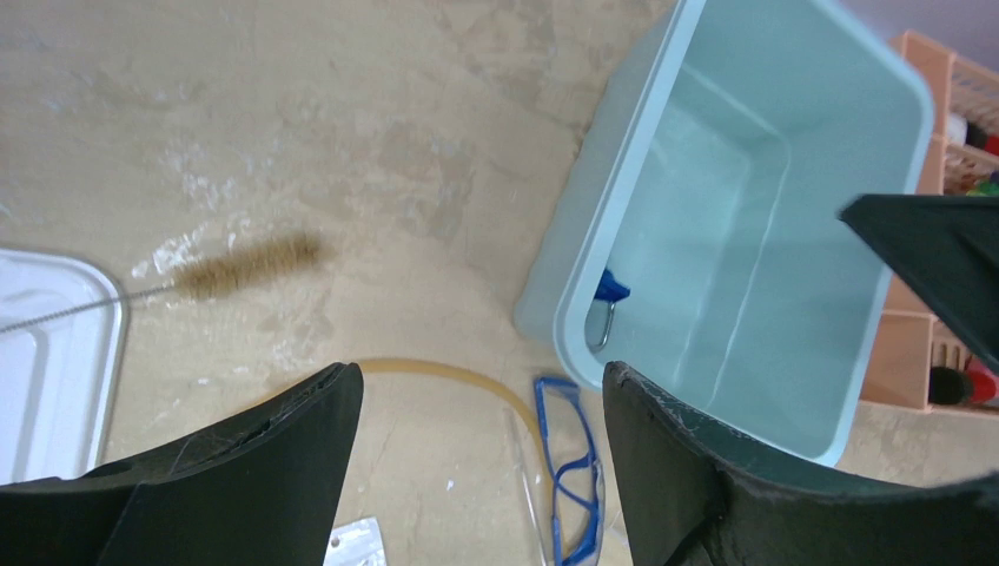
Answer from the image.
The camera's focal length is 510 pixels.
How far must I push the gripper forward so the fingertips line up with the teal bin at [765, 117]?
Approximately 31.5 centimeters.
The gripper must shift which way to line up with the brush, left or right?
Left.
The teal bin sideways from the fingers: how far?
22.8 centimeters to the right.
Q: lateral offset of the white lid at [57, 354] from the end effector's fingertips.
25.1 centimeters to the left.
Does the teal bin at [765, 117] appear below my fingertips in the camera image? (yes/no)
No.
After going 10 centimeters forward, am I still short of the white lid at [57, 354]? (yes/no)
No.
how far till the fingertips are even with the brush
Approximately 14.4 centimeters.
